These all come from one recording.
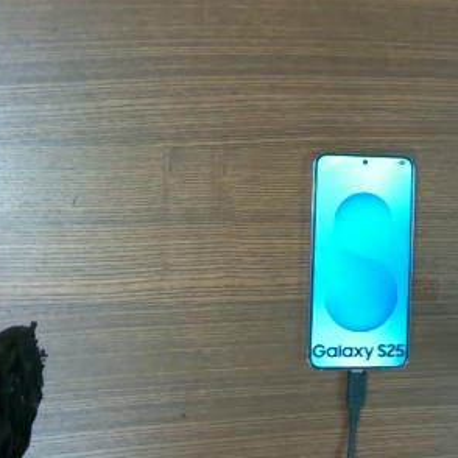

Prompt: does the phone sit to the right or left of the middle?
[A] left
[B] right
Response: B

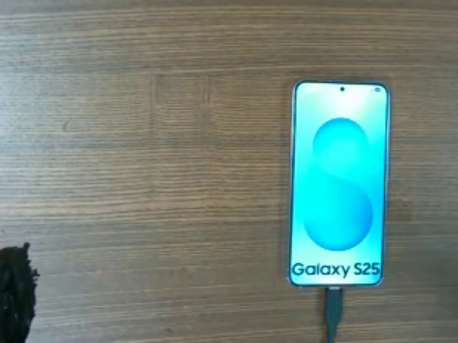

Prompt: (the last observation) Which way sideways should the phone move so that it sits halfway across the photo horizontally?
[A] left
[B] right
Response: A

